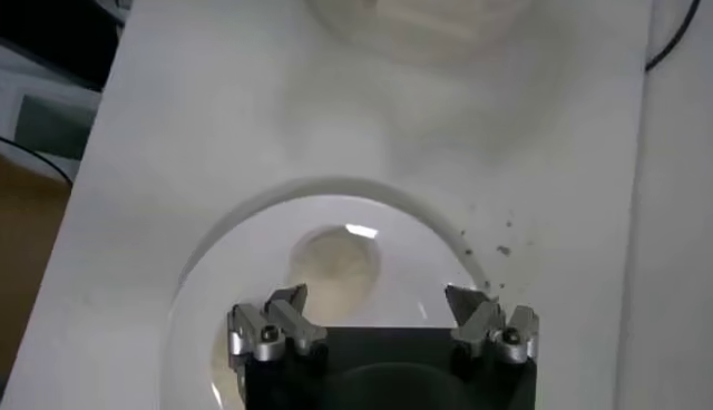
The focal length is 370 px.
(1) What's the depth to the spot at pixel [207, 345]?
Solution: 34.2 centimeters.
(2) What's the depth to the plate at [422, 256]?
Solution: 37.5 centimeters.
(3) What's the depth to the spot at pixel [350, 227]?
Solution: 36.8 centimeters.
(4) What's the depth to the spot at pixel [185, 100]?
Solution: 37.9 centimeters.
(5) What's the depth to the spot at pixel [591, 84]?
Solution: 43.9 centimeters.
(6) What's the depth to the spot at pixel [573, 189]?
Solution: 42.1 centimeters.
